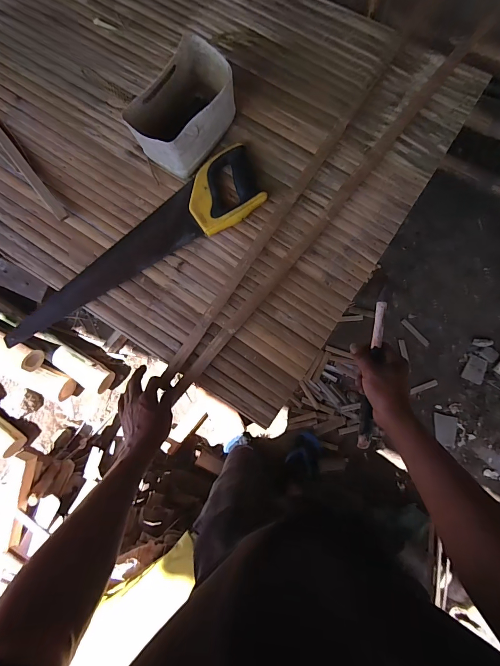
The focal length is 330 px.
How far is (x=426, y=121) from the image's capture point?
2.171ft

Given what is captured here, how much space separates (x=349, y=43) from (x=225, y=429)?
3.978ft

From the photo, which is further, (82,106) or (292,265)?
(82,106)

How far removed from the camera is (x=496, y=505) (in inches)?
13.32

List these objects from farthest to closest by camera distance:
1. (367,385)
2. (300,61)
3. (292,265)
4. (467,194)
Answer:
(467,194)
(300,61)
(292,265)
(367,385)

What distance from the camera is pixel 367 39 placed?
27.56 inches

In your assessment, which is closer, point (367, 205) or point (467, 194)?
point (367, 205)

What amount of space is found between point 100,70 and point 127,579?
1128mm

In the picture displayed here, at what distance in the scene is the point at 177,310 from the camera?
25.47 inches

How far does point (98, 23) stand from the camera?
2.549 feet

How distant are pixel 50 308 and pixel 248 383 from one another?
42.0cm

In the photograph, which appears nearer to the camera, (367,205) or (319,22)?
(367,205)

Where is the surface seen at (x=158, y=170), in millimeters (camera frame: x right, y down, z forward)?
(-189, -333, 679)

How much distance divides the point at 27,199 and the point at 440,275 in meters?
1.445

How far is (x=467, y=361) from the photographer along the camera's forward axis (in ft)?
4.397

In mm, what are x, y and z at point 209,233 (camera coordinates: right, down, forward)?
(-79, -192, 640)

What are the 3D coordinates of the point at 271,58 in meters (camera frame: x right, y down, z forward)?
(0.047, -0.603, 0.725)

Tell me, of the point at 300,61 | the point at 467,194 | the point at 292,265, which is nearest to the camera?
the point at 292,265

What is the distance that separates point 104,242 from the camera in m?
0.680

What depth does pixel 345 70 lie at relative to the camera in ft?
2.291

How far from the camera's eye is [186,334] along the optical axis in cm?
64.2

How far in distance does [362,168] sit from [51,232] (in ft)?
2.103

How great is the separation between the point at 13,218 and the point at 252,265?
0.515m
